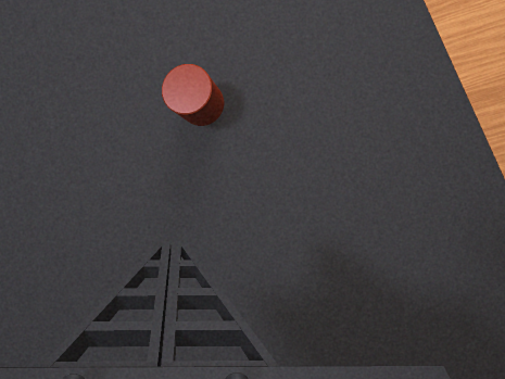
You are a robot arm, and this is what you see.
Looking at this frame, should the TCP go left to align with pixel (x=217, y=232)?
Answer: no
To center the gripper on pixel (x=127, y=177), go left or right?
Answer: left
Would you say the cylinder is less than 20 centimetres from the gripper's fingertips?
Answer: yes
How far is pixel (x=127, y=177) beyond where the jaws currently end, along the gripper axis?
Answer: ~14 centimetres
